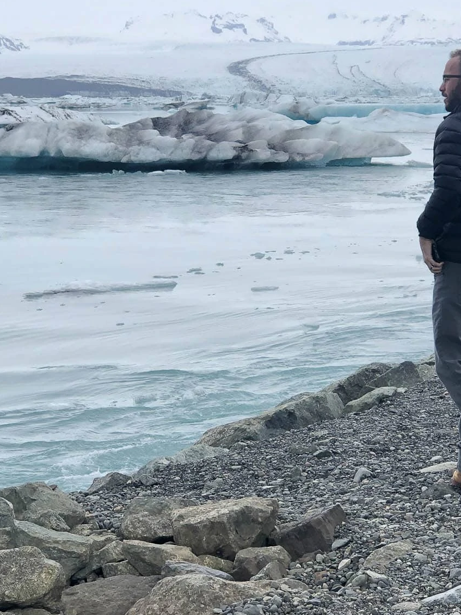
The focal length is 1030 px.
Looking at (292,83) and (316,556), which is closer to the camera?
(316,556)

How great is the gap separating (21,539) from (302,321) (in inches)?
207

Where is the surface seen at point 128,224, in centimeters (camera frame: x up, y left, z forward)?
(123, 150, 1519)

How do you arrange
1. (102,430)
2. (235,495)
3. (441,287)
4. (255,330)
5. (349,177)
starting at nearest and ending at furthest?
(441,287), (235,495), (102,430), (255,330), (349,177)

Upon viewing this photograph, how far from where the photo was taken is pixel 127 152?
74.1 ft

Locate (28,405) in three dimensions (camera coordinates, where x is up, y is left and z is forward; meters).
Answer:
(-0.63, 1.31, 6.76)

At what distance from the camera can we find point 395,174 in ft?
74.5

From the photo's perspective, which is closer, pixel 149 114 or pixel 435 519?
pixel 435 519

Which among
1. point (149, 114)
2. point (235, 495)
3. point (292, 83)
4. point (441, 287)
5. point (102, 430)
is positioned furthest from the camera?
point (292, 83)

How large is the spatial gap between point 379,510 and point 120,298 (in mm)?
6314

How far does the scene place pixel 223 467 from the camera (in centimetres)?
501

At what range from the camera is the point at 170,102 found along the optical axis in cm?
4498

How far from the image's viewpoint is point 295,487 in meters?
4.46

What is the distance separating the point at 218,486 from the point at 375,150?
19.7m

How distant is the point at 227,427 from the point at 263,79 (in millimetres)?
52708

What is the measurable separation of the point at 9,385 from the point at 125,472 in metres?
1.76

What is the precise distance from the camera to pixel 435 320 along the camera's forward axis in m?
3.51

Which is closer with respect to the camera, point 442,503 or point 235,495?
point 442,503

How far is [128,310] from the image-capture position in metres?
9.31

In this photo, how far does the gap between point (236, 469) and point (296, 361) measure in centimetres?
282

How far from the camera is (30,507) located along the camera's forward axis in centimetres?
442

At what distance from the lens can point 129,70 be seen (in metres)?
64.2

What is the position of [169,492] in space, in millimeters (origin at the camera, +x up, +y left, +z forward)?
(-853, 281, 4798)
